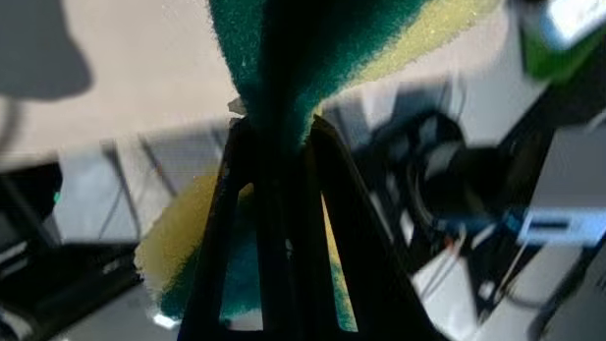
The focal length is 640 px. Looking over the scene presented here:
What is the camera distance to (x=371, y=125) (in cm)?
66.8

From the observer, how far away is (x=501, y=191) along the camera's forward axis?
1.954ft

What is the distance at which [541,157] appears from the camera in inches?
22.94

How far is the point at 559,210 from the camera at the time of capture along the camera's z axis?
0.548 metres

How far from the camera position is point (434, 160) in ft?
2.178

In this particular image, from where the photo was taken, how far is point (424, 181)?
665 millimetres

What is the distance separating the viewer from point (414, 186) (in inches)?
26.47

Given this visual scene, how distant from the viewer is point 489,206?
0.600m

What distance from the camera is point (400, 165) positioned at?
0.680 meters
